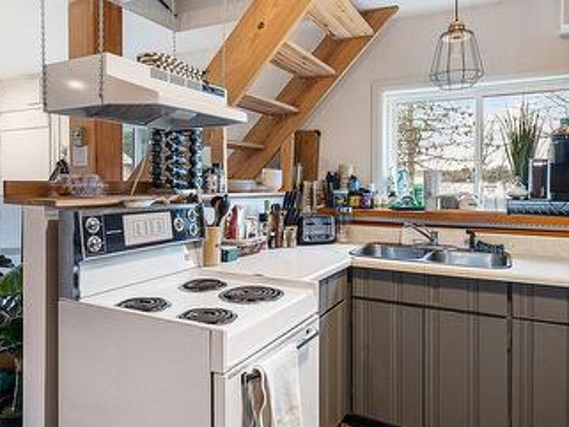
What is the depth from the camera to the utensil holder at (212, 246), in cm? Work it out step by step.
Edge pixels: (213, 225), (211, 266)
True size across the line of sight ≈ 18.8 cm
Apparent size = √((213 − 211)² + (266 − 225)²) = 41 px
Focal length ≈ 440 px
Depth = focal length × true size ÷ apparent size = 440 × 18.8 ÷ 41 = 201.8 cm
